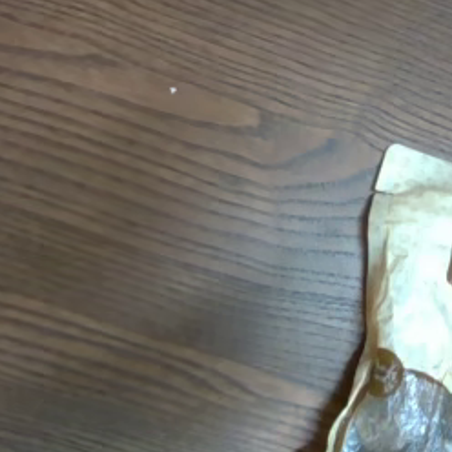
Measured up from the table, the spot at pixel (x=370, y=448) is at 2.7 centimeters.
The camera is 29.7 centimeters above the table.
